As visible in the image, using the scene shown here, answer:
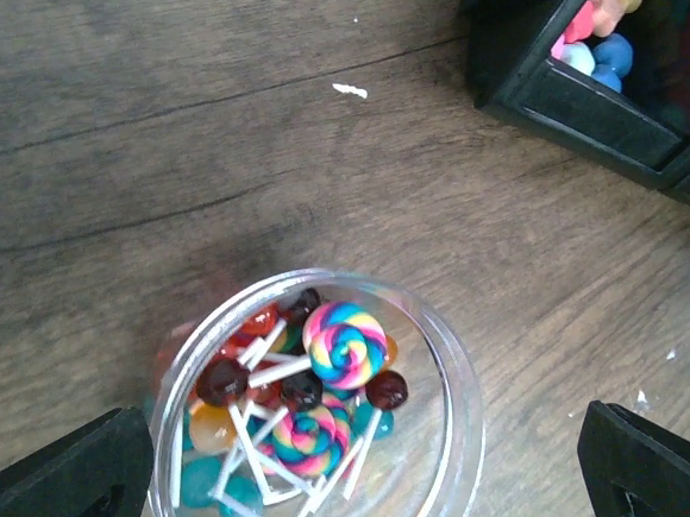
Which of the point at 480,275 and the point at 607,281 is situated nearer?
the point at 480,275

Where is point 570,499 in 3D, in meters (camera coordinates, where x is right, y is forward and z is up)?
(0.114, 0.228, -0.122)

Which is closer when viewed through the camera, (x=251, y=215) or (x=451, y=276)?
(x=251, y=215)

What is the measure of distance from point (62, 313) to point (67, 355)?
1.3 centimetres

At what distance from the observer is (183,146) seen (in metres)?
0.156

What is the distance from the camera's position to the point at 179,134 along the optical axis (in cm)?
15.5

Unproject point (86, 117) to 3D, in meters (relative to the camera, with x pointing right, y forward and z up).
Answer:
(-0.079, 0.144, 0.043)

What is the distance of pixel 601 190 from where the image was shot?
0.247m

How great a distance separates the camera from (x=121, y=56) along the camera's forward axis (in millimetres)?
149

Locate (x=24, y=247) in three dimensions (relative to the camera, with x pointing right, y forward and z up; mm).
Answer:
(-92, 136, 3)

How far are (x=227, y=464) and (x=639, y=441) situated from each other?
0.364 ft

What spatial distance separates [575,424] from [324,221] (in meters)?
0.169

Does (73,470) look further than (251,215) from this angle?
No

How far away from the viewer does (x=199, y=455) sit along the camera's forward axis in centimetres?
14.0

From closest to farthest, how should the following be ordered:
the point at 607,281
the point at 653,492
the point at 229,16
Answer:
the point at 653,492
the point at 229,16
the point at 607,281

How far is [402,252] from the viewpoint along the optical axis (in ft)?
0.626

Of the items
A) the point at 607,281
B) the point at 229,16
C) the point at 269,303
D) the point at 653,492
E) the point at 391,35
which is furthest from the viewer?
the point at 607,281

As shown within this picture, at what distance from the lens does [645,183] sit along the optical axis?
0.724ft

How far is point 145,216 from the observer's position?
0.492ft

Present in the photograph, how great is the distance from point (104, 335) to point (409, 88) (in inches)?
5.82

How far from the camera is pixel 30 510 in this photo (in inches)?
2.53

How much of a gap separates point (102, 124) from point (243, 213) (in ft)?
0.165

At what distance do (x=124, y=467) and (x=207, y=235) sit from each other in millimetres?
85
